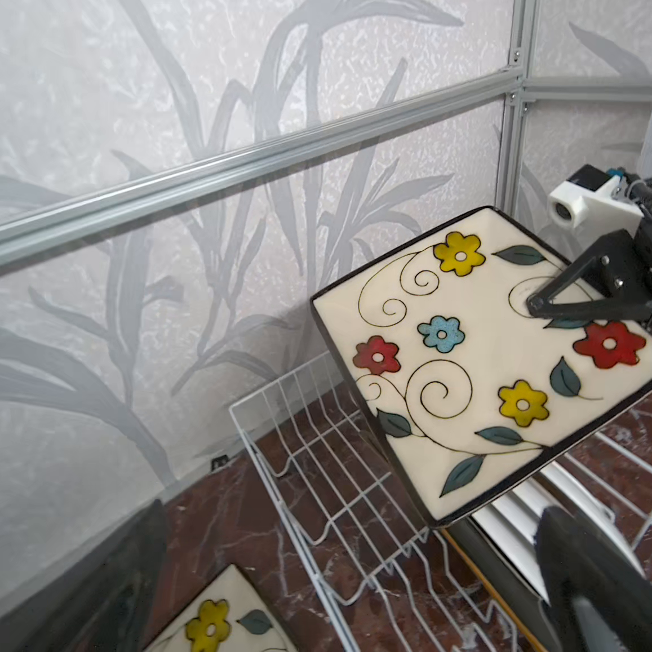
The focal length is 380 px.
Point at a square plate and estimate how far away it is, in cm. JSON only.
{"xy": [485, 385], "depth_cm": 28.5}
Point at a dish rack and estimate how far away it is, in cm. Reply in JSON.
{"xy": [384, 566], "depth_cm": 44.7}
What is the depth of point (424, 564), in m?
0.45
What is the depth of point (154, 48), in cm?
39.0
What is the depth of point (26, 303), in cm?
40.0
